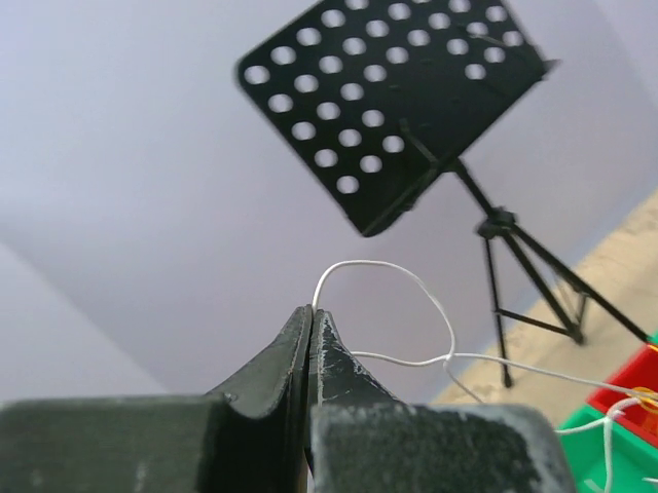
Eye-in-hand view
- depth of pixel x=94, y=309 (cm): 73.9
- measured depth of pixel x=481, y=118 (cm): 55.3
- Euclidean distance pixel x=247, y=112 to pixel x=435, y=65 (cm): 35.3
